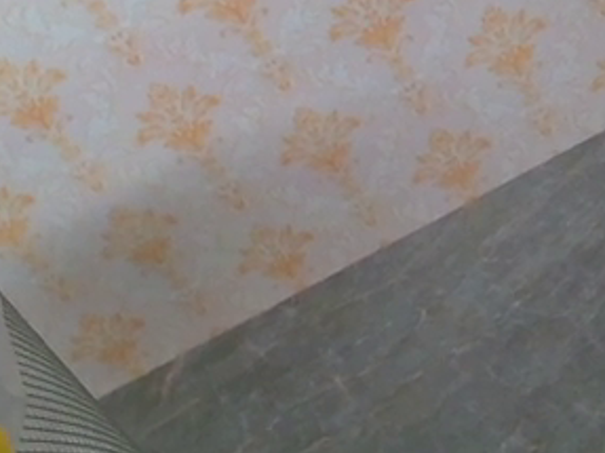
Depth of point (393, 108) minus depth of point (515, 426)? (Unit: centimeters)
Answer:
by 12.5 centimeters
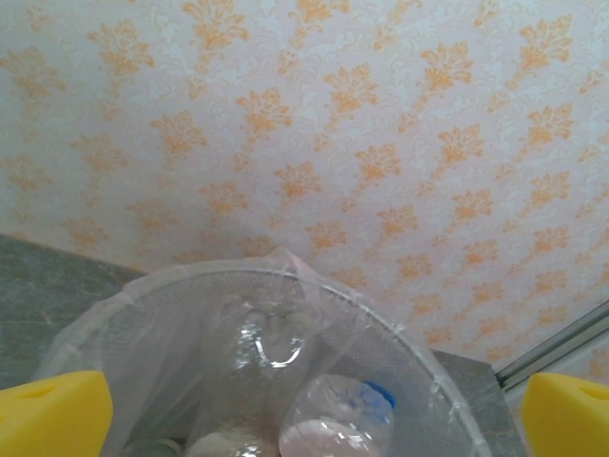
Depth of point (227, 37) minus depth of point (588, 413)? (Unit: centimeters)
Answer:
by 31.4 centimeters
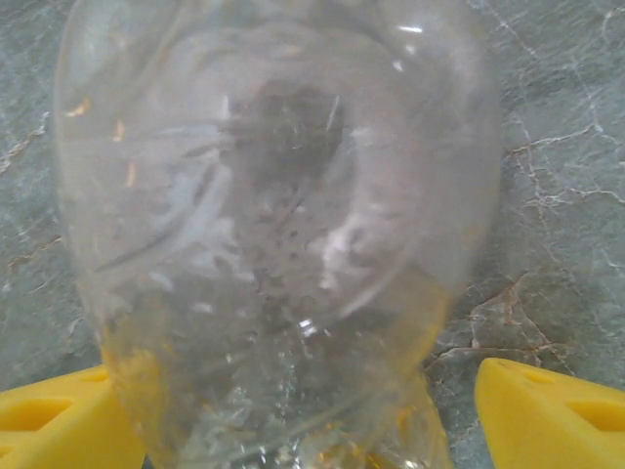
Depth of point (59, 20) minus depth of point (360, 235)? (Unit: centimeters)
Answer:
by 4.2 centimeters
